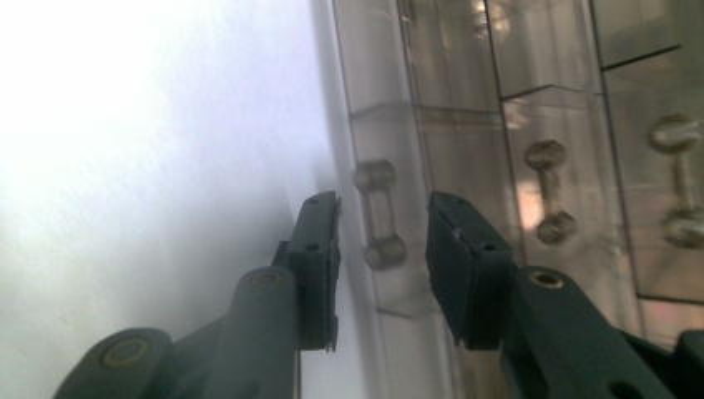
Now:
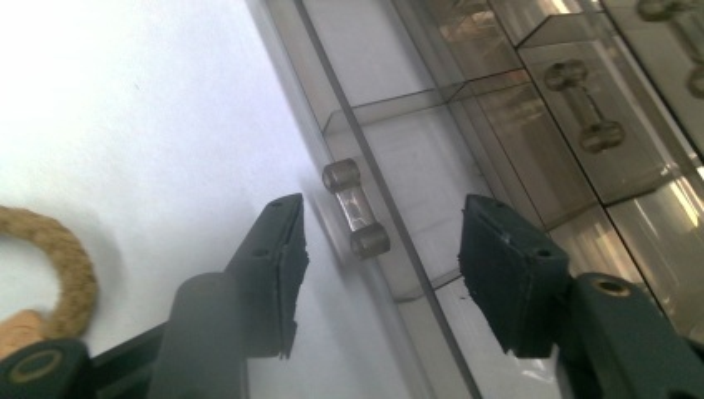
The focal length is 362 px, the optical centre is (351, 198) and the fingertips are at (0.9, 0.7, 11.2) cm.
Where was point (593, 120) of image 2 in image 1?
[556, 210]
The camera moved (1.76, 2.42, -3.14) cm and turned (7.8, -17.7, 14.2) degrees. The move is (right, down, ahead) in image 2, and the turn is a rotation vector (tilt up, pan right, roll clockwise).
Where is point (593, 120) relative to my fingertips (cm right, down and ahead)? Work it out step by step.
Match in image 1: (556, 210)
Lens distortion: small
Without the rotation = (556, 210) rotated by (-7.8, 17.7, -14.2) degrees = (745, 188)
Shift in x = 745 - 593 = 152 px
Pixels from centre = 745 - 351 = 394 px
Depth = (focal length × move right - pixels from centre × move ahead) / shift = (362 × 1.76 - 394 × (-3.14)) / 152 = (637.12 - (-1237.16)) / 152 = 1874.28 / 152 = 12.3 cm
Right of the camera = (x - centre x) × depth / focal length = (593 - 351) × 12.3 / 362 = 8.2 cm
Down from the camera = (y - centre y) × depth / focal length = (120 - 198) × 12.3 / 362 = -2.7 cm
Offset = (right, down, depth) - fingertips = (8.2, -2.7, 12.3) - (0.9, 0.7, 11.2) = (7.3, -3.4, 1.1) cm
Would closing now pinch that exact spot? no
